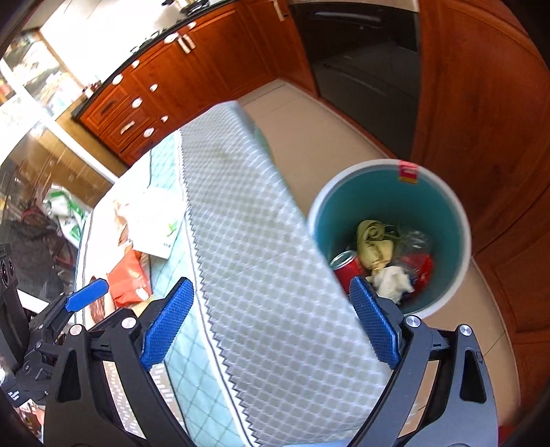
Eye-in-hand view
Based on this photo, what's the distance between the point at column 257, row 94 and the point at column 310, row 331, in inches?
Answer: 57.9
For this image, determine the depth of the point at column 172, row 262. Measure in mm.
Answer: 262
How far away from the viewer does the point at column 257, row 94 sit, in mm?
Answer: 1260
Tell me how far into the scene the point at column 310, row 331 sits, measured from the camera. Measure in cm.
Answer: 16.8
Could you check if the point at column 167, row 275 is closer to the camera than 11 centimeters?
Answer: No.
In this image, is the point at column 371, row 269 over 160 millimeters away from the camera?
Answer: Yes.
